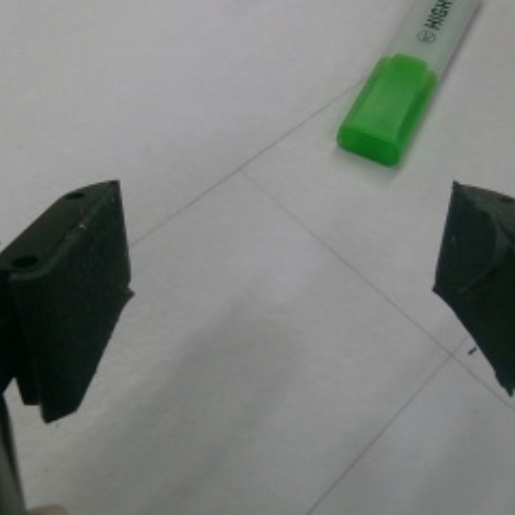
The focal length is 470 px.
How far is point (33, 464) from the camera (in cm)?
12.0
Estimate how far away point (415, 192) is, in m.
0.160
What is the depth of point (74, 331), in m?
0.082
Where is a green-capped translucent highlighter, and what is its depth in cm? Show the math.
Pixel: (385, 116)
Edges: (381, 58), (434, 87)
Size in pixels = sqrt((434 - 381)^2 + (87 - 58)^2) = 60 px
Actual size ≈ 2.3 cm
Depth = focal length * actual size / size in pixels = 470 * 2.3 / 60 = 18.0 cm
